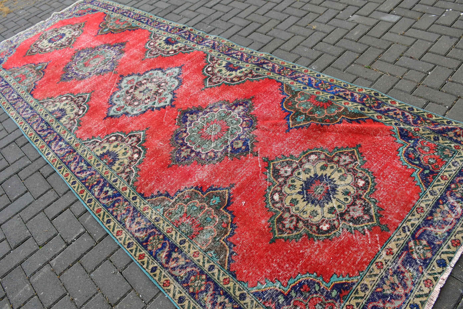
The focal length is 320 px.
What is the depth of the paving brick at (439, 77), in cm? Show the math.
Opposite edges: (445, 67), (430, 87)
True span ≈ 28.2 cm
Apparent span = √((445 − 430)² + (87 − 67)²) = 25 px
Distance = focal length × true span ÷ apparent span = 320 × 28.2 ÷ 25 = 361.0 cm
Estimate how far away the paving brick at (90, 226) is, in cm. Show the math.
Opposite edges: (83, 214), (102, 238)
True span ≈ 29.7 cm
Apparent span = √((102 − 83)² + (238 − 214)²) = 31 px
Distance = focal length × true span ÷ apparent span = 320 × 29.7 ÷ 31 = 306.6 cm
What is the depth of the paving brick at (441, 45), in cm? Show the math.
Opposite edges: (429, 51), (458, 39)
True span ≈ 39.2 cm
Apparent span = √((458 − 429)² + (51 − 39)²) = 31 px
Distance = focal length × true span ÷ apparent span = 320 × 39.2 ÷ 31 = 404.6 cm
